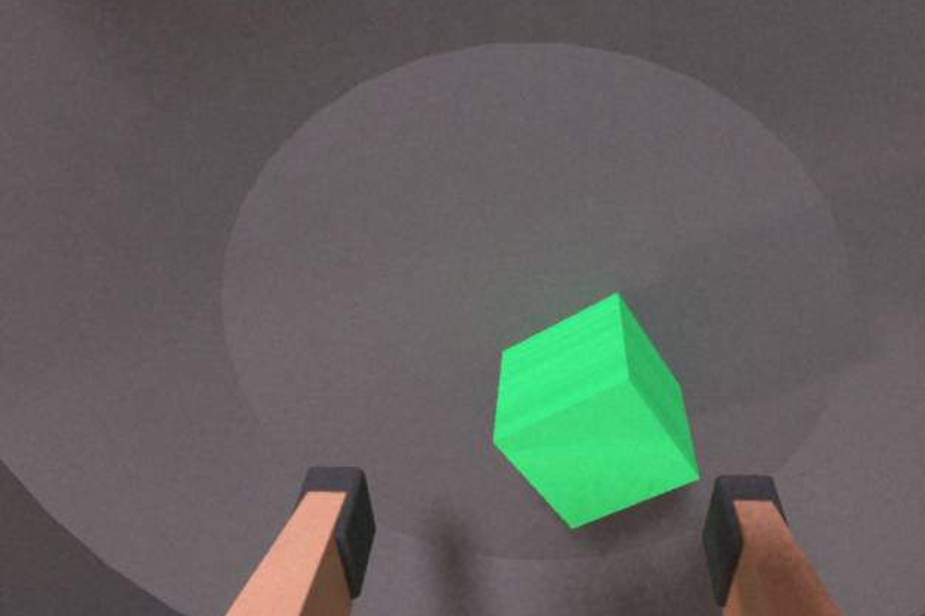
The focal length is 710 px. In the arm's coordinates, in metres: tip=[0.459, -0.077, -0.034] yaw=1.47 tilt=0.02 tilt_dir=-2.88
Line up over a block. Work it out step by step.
Block: pixel (593, 415)
Spot straight below the gripper: (540, 448)
Error right in the image: about 0.010 m
Error up in the image: about 0.009 m
Image right, in the arm's axes = (cos(yaw), sin(yaw)) = (cos(1.47), sin(1.47)) = (0.101, 0.995)
Image up, in the arm's axes = (-sin(yaw), cos(yaw)) = (-0.995, 0.101)
Move = error right * image right + error up * image up = 0.010 * (0.101, 0.995) + 0.009 * (-0.995, 0.101) = (-0.008, 0.011) m
New position = tip + move = (0.459, -0.077) + (-0.008, 0.011) = (0.451, -0.066) m
Length of the move = sqrt((-0.008)^2 + 0.011^2) = 0.014 m
Already lined up (within 0.02 m)? 0.014 < 0.02, so yes
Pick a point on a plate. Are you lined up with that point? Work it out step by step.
Plate: pixel (488, 192)
Spot straight below the gripper: (540, 448)
Error right in the image: about -0.011 m
Error up in the image: about 0.040 m
Image right, in the arm's axes = (cos(yaw), sin(yaw)) = (cos(1.47), sin(1.47)) = (0.101, 0.995)
Image up, in the arm's axes = (-sin(yaw), cos(yaw)) = (-0.995, 0.101)
Move = error right * image right + error up * image up = -0.011 * (0.101, 0.995) + 0.040 * (-0.995, 0.101) = (-0.041, -0.007) m
New position = tip + move = (0.459, -0.077) + (-0.041, -0.007) = (0.418, -0.084) m
Length of the move = sqrt((-0.041)^2 + (-0.007)^2) = 0.042 m
Lined up (within 0.02 m)? 0.042 >= 0.02, so no
